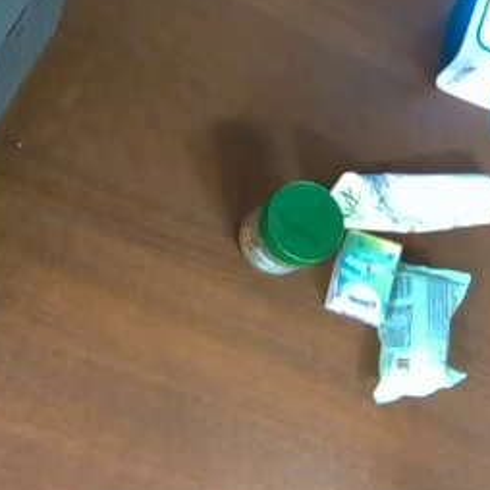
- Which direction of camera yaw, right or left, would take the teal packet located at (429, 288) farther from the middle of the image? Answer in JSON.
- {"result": "left"}
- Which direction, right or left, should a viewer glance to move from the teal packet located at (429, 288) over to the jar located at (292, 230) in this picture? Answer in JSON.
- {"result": "left"}
